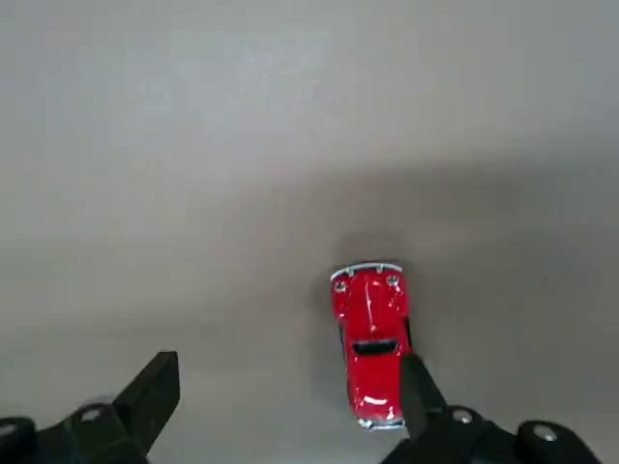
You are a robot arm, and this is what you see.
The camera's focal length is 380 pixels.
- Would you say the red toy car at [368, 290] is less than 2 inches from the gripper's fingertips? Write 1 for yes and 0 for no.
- 0
